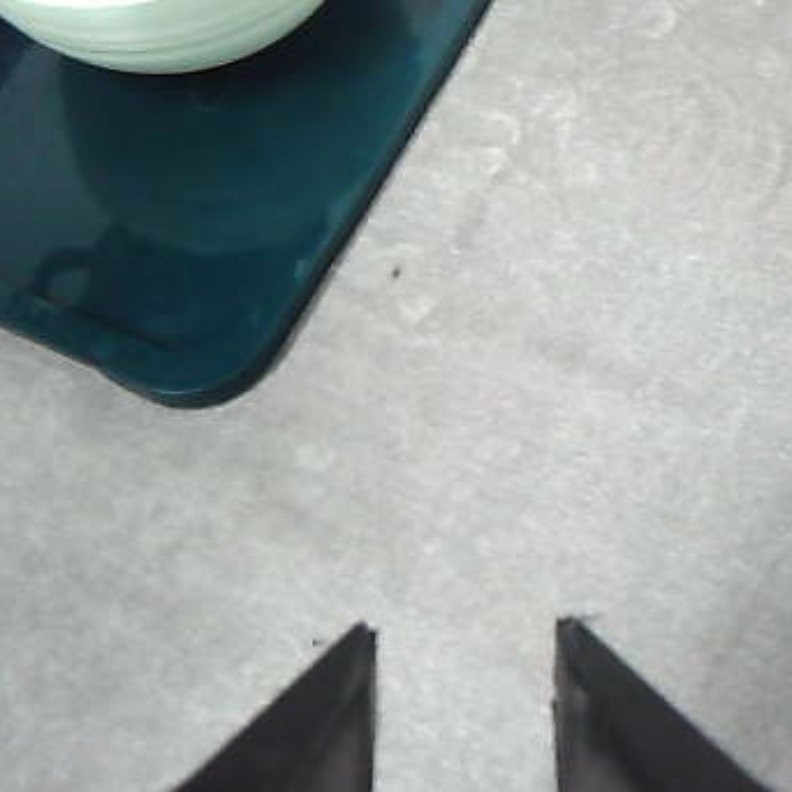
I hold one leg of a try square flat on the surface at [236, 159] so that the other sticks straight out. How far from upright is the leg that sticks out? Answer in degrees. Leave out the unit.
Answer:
1
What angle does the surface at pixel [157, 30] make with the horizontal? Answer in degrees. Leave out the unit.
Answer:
81
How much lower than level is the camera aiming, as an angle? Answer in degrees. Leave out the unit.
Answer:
65
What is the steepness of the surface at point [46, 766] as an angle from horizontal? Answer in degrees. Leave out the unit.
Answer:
0
